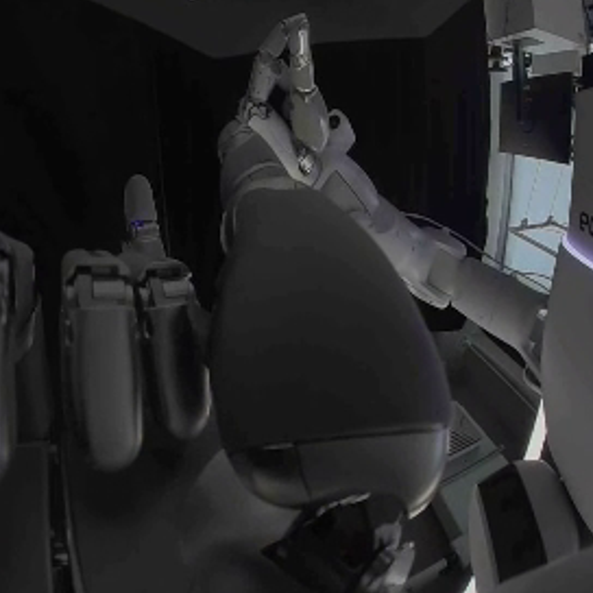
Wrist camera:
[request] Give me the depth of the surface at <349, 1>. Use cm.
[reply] 40.5 cm.
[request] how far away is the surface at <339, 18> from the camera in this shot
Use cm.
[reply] 48.2 cm.
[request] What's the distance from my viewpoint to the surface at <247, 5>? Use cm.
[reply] 38.6 cm.
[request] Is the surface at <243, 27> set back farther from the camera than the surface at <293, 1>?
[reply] Yep.
